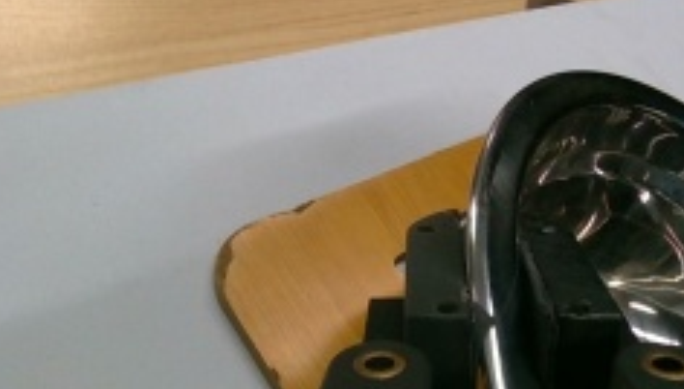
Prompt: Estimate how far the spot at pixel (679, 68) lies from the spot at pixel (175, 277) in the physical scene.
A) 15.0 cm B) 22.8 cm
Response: B

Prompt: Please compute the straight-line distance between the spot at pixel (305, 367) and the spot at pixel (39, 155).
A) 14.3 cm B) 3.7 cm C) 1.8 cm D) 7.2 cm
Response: D

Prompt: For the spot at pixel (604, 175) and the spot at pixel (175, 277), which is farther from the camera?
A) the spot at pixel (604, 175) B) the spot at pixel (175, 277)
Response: A

